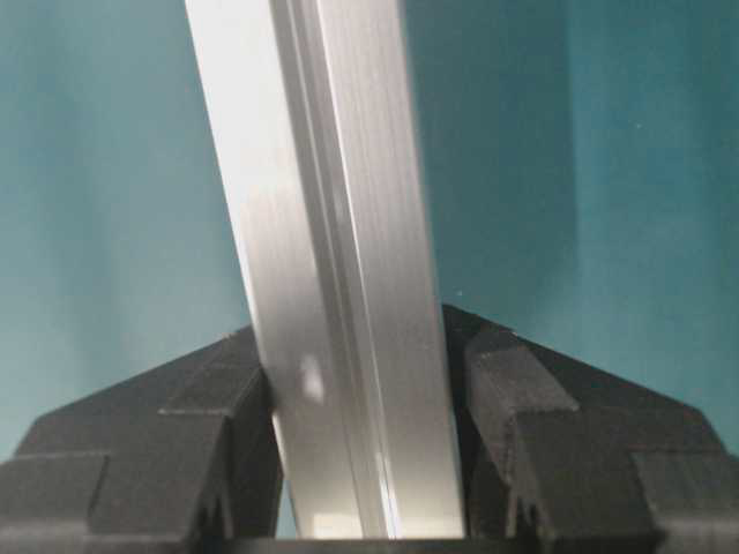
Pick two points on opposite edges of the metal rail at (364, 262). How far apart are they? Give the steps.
Physical size ≈ 3.0 cm
Edges: (244, 280), (431, 253)
Size in pixels = sqrt((431 - 244)^2 + (280 - 253)^2) = 189 px
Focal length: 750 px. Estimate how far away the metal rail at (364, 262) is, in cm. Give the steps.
Distance from the camera = focal length * physical size / size in pixels = 750 * 3.0 / 189 = 11.9 cm
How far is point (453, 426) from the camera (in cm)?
12.7
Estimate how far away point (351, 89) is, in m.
0.111
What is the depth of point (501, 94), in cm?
25.9
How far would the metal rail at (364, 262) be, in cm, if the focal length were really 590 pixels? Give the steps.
Distance from the camera = focal length * physical size / size in pixels = 590 * 3.0 / 189 = 9.4 cm
